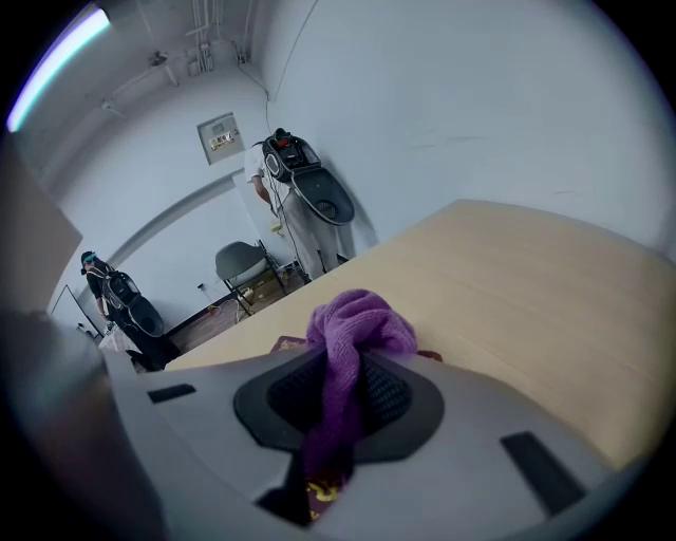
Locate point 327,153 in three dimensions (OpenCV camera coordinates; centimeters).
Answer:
(-12.0, -90.5, 112.8)

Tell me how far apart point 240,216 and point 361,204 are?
1619mm

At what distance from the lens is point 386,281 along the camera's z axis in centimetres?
25.9

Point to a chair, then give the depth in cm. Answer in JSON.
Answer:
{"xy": [244, 264], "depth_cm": 126.0}

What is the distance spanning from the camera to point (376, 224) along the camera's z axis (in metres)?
1.099

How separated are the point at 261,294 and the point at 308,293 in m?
1.806

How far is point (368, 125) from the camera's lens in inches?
27.02

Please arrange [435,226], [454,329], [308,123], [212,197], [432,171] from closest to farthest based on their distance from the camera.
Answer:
[454,329] → [435,226] → [432,171] → [308,123] → [212,197]

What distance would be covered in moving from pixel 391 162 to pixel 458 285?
0.776 m

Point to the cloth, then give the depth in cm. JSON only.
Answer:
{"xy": [354, 323], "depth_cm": 9.4}

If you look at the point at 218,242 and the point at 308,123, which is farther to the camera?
the point at 218,242

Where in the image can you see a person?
(107,292)

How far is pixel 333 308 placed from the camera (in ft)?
0.364

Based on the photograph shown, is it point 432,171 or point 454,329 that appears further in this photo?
point 432,171

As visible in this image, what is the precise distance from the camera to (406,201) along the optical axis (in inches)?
30.71

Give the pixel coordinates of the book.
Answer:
[287, 346]

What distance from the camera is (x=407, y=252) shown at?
314mm

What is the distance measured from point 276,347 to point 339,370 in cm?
9.8

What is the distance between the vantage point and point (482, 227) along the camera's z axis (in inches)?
11.90

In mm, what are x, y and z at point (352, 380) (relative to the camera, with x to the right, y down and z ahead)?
(5, 65, 79)

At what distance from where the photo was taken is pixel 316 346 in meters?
0.091
